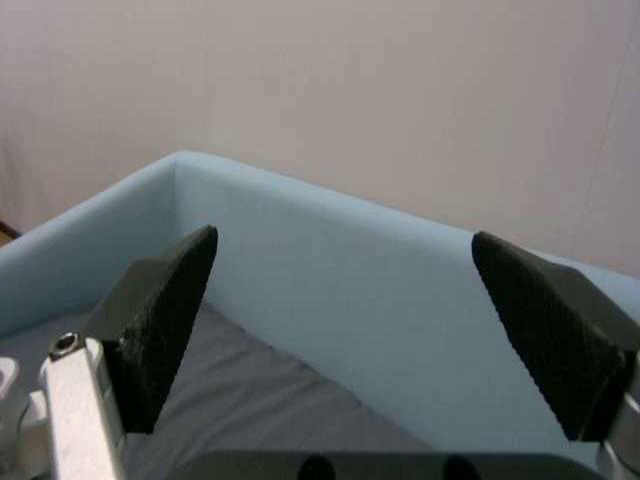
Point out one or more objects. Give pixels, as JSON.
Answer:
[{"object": "backrest", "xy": [330, 270]}]

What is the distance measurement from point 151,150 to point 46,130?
885 mm

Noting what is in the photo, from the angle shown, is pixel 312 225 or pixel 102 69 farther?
pixel 102 69

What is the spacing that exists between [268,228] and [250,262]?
0.108 meters

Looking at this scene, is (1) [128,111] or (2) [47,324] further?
(1) [128,111]

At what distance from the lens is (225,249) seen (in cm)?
102.9

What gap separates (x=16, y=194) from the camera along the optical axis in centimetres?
204.3

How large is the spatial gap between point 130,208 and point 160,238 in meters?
0.133

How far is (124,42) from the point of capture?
1323 millimetres

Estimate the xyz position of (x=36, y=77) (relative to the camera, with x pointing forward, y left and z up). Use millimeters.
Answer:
(1714, 1491, 662)

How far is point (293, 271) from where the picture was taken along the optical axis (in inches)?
36.08

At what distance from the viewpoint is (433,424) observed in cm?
76.1

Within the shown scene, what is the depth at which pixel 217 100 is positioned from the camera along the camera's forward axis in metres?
1.150

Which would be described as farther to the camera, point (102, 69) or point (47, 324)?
point (102, 69)

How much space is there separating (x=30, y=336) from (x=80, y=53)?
3.946 feet

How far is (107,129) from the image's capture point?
1.476 metres

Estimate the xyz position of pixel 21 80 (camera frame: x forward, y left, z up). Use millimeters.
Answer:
(1791, 1639, 678)

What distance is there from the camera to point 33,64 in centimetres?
170.3
